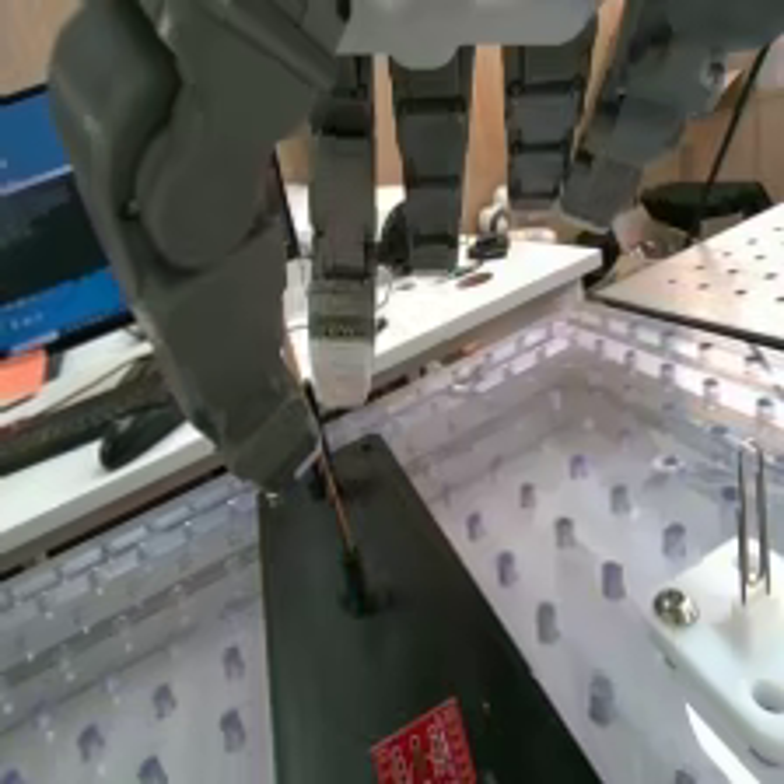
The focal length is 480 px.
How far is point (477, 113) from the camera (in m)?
2.538
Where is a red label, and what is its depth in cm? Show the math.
Position in the image: (425, 750)
Endpoints: (376, 742), (467, 742)
Span in the image = 467 - 376 = 91 px
Actual span ≈ 1.9 cm
Distance from the camera = focal length * actual span / span in the image = 480 * 1.9 / 91 = 10.0 cm
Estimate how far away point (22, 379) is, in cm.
81.4
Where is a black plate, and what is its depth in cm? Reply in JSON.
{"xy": [418, 631], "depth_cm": 14.7}
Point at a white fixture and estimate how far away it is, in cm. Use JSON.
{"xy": [747, 631], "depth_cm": 11.7}
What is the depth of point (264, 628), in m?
0.183
